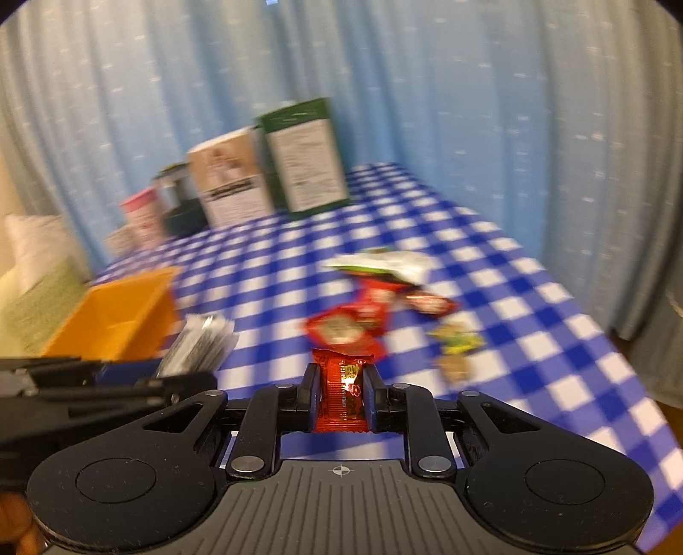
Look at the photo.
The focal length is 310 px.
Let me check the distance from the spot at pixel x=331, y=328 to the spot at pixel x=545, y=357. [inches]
About 7.7 inches
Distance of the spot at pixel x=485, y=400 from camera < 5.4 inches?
Yes
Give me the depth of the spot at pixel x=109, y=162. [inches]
About 34.4 inches
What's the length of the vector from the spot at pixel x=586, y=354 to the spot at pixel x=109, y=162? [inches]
About 53.7 inches
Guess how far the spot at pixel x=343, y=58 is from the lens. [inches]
About 23.9 inches
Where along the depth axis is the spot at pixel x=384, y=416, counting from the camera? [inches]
About 3.6 inches
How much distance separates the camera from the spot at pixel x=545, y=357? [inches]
About 9.1 inches
